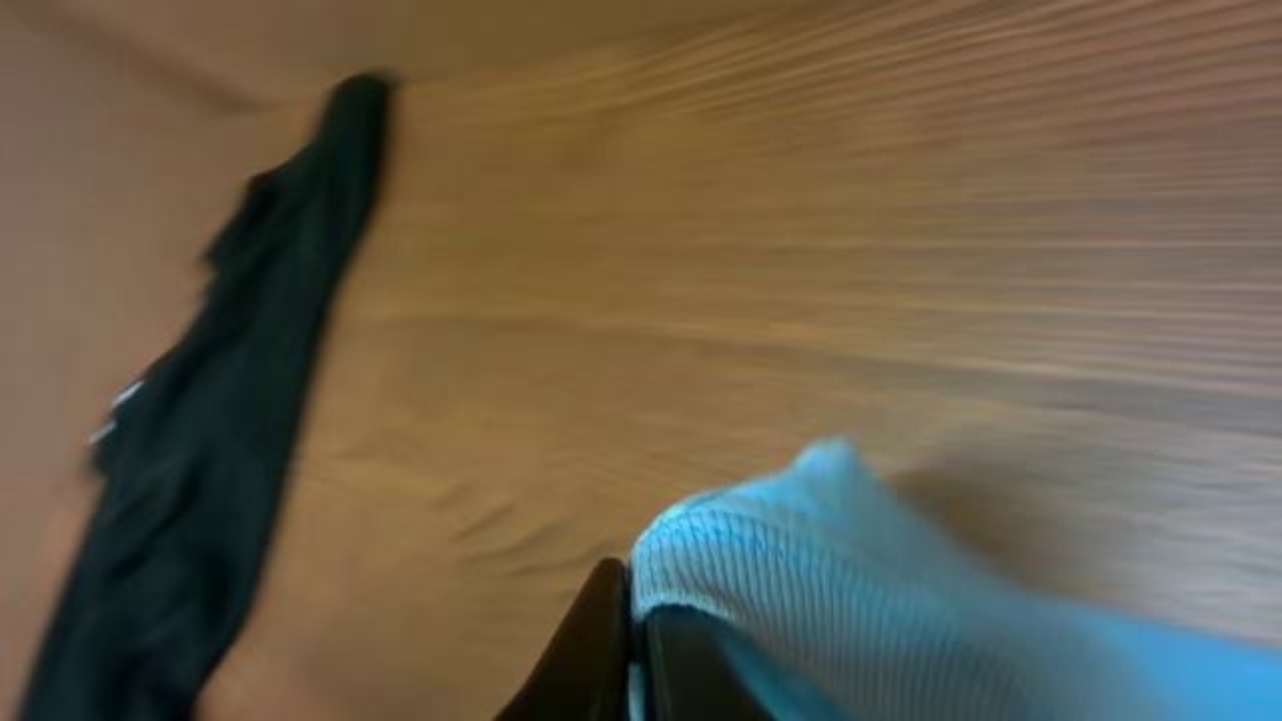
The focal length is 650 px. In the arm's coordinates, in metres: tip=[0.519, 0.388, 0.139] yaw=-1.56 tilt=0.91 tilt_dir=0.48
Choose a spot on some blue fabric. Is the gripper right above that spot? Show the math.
Blue fabric: pixel (896, 637)
Where the gripper would land: (855, 597)
Offset right in the image ~ 0.016 m
Offset up in the image ~ -0.011 m
Image right, in the arm's axes = (cos(yaw), sin(yaw)) = (cos(-1.56), sin(-1.56)) = (0.011, -1.000)
Image up, in the arm's axes = (-sin(yaw), cos(yaw)) = (1.000, 0.011)
Move = offset right * image right + offset up * image up = 0.016 * (0.011, -1.000) + (-0.011) * (1.000, 0.011) = (-0.011, -0.016) m
Goal = tip + move = (0.519, 0.388) + (-0.011, -0.016) = (0.508, 0.372) m
Distance to move = sqrt((-0.011)**2 + (-0.016)**2) = 0.019 m
Lined up (within 0.02 m)? 0.019 < 0.02, so yes
